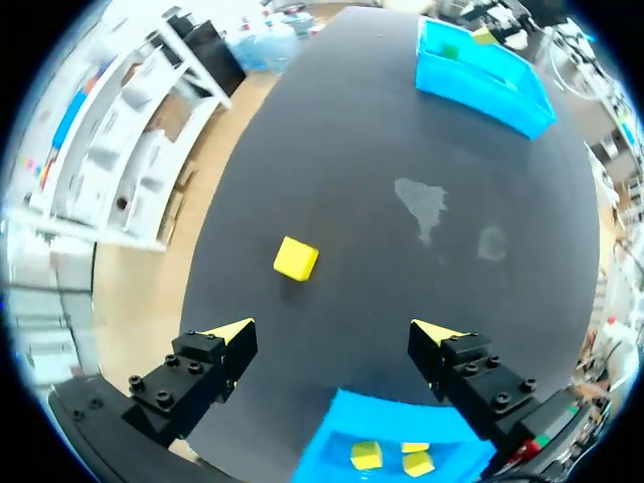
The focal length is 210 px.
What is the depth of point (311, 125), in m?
0.243
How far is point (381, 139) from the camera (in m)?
0.227
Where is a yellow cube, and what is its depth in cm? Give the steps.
Position in the image: (296, 257)
Endpoints: (288, 275), (303, 243)
Size in pixels = sqrt((303 - 288)^2 + (275 - 243)^2) = 35 px
Actual size ≈ 3.3 cm
Depth = focal length * actual size / size in pixels = 210 * 3.3 / 35 = 19.8 cm
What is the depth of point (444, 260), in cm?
20.1
